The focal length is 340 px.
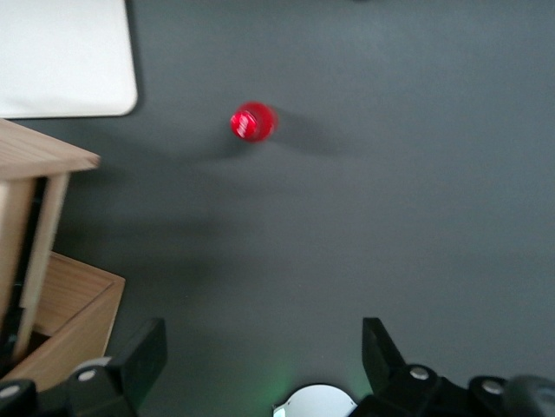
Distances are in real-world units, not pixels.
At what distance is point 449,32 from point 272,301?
0.522 metres

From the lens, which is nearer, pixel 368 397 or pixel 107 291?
pixel 368 397

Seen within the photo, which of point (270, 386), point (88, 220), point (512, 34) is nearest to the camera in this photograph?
point (512, 34)

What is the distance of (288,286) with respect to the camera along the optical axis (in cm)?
60.6

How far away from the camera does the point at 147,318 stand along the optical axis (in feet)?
2.066

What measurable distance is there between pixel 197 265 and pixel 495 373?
61.1 centimetres

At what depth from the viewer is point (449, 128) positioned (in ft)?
1.729

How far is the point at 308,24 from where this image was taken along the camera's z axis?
492mm

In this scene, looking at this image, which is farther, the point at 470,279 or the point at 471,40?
the point at 470,279

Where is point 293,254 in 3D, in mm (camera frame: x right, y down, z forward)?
(21, 79, 589)

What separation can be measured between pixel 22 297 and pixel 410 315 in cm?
58.9

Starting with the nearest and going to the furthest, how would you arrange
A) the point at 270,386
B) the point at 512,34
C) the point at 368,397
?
1. the point at 368,397
2. the point at 512,34
3. the point at 270,386

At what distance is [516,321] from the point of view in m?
0.618

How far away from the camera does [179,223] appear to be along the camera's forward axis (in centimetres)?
57.9

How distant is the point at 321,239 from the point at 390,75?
0.284 meters

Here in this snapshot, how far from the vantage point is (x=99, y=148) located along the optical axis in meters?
0.547

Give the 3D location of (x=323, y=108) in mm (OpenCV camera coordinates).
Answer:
(66, -158, 523)

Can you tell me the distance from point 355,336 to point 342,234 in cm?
20.7

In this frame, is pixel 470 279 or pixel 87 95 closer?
pixel 87 95

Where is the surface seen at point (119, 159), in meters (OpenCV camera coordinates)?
(-0.269, -0.082, 0.552)

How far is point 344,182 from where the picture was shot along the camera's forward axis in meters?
0.553

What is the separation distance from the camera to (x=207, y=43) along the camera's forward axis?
1.640 feet

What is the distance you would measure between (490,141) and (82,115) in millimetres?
657
